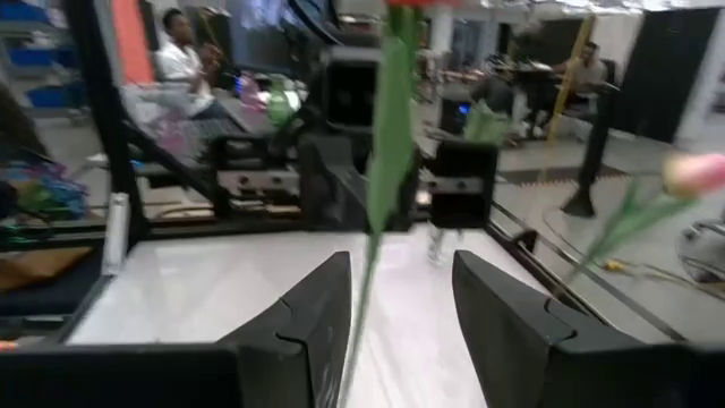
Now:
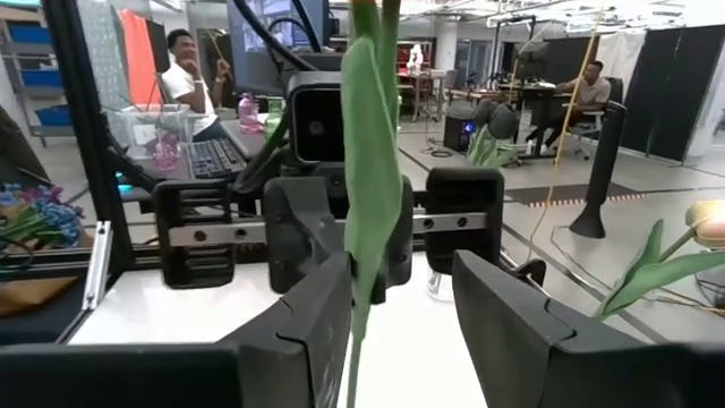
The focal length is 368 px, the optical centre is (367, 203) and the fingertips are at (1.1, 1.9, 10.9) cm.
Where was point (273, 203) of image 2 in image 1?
[307, 156]
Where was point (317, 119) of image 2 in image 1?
[346, 90]
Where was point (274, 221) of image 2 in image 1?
[307, 172]
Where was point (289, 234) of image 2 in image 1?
[319, 184]
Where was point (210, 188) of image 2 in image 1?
[249, 142]
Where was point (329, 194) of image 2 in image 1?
[353, 154]
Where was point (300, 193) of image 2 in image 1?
[330, 149]
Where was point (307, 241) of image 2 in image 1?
[333, 192]
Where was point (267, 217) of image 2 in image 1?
[301, 168]
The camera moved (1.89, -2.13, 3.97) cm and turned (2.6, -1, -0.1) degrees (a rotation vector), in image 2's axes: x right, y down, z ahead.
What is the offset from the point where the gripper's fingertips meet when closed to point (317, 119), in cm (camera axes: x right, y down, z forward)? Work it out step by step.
In image 1: (346, 90)
Lens distortion: small
Corrected for the turn = (346, 90) rotated by (-2.6, 1, 0.1) degrees = (353, 108)
Disparity in x = 353 − 317 = 36 px
Pixels from centre = 353 − 367 = -14 px
Depth = (focal length × move right − pixels from centre × move ahead) ÷ disparity = (368 × 1.89 − (-14) × 3.97) ÷ 36 = (695.52 − (-55.58)) ÷ 36 = 751.1 ÷ 36 = 20.9 cm
Right of the camera = (x − centre x) × depth ÷ focal length = (317 − 367) × 20.9 ÷ 368 = -2.8 cm
Down from the camera = (y − centre y) × depth ÷ focal length = (119 − 203) × 20.9 ÷ 368 = -4.8 cm
From the fingertips = (right, down, depth) − fingertips = (-2.8, -4.8, 20.9) − (1.1, 1.9, 10.9) = (-3.9, -6.7, 10.0) cm
If I closed now, would that point be between the fingertips? no
